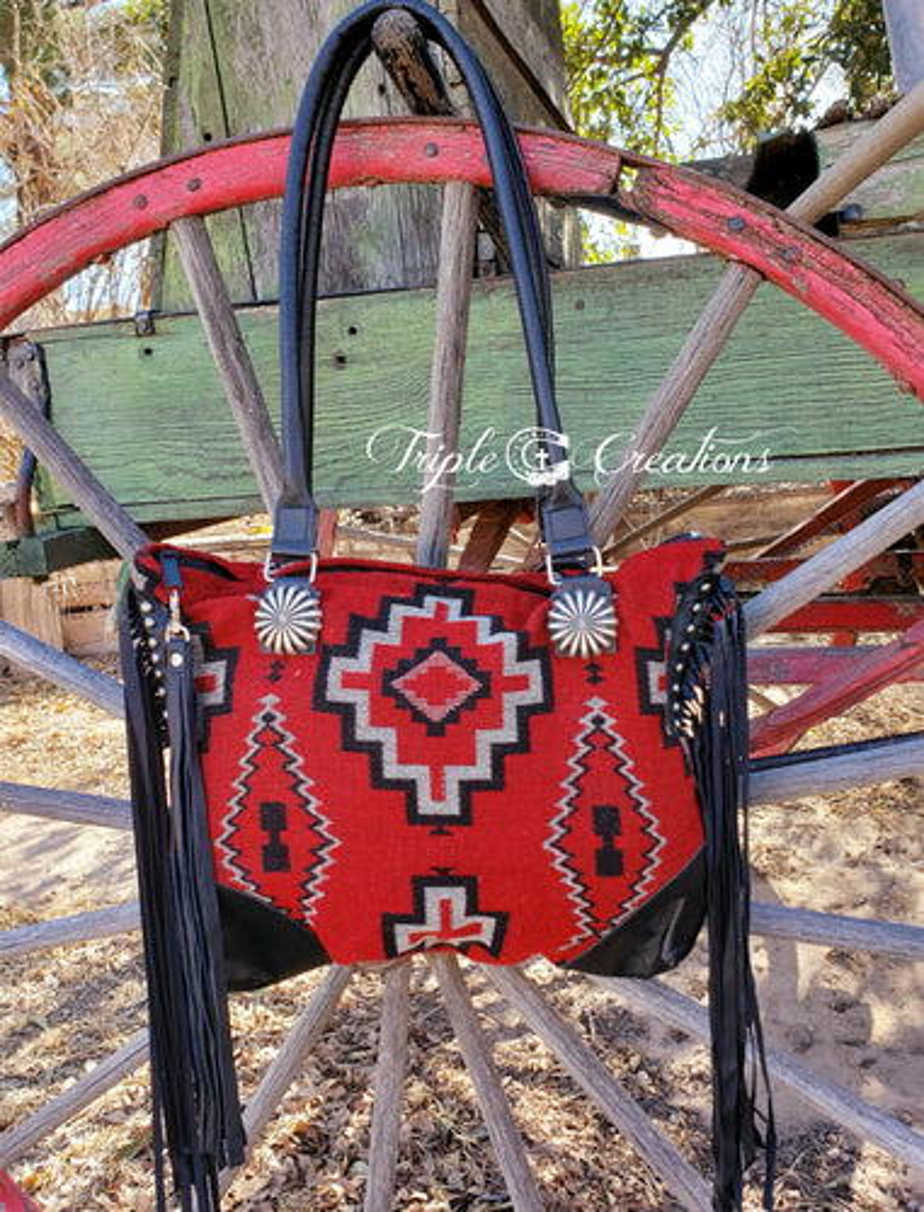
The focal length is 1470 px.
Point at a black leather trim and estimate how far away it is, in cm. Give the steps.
Location: (653, 929)
Endpoints: (597, 975), (704, 885)
Size in pixels = √((704 − 597)² + (975 − 885)²) = 140 px
True size ≈ 9.6 cm
Distance = focal length × true size ÷ size in pixels = 1470 × 9.6 ÷ 140 = 100.8 cm
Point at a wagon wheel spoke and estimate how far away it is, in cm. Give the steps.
Location: (231, 355)
Endpoints: (185, 219), (272, 507)
Size in pixels = √((272 − 185)² + (507 − 219)²) = 301 px
True size ≈ 23.4 cm
Distance = focal length × true size ÷ size in pixels = 1470 × 23.4 ÷ 301 = 114.3 cm
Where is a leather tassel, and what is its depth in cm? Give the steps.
Location: (183, 934)
Endpoints: (129, 604), (202, 1210)
Size in pixels = √((202 − 129)² + (1210 − 604)²) = 610 px
True size ≈ 41.3 cm
Distance = focal length × true size ÷ size in pixels = 1470 × 41.3 ÷ 610 = 99.5 cm
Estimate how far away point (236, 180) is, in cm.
107.4
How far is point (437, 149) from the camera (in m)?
1.047
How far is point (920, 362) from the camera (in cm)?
99.9
